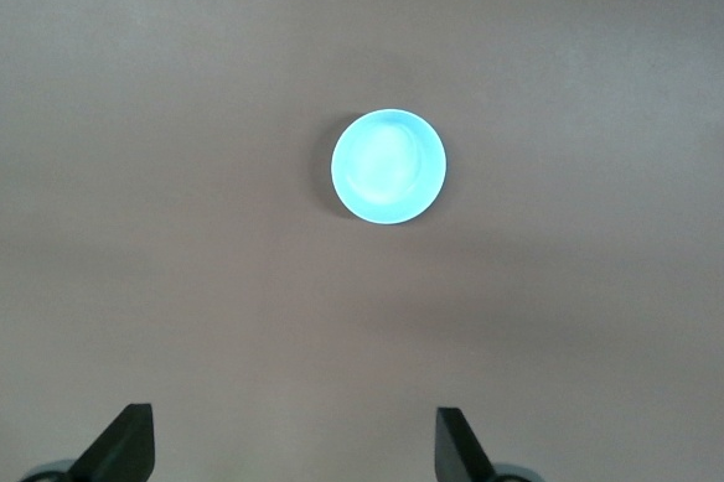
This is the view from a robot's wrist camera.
end-effector offset to the blue bowl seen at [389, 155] (millimetres; positive means left and up and forward): -81, 114, 388
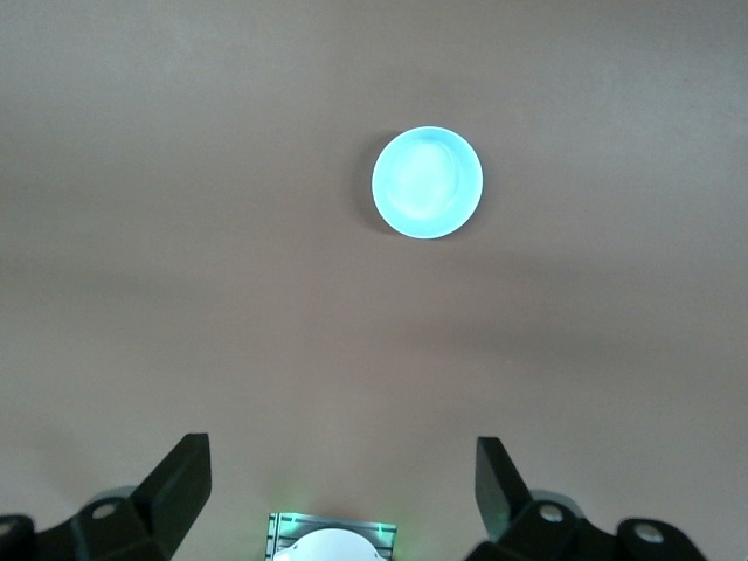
end-effector offset to the blue bowl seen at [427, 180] (millimetres; count left and up and forward as positive): -73, 135, 380
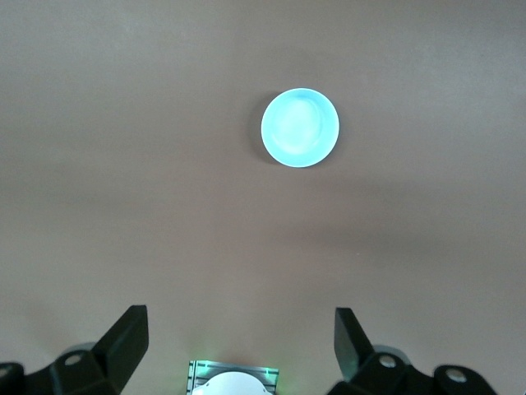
end-effector offset to the blue bowl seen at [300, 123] (millimetres; use signs: + is left and up and forward): -72, 140, 378
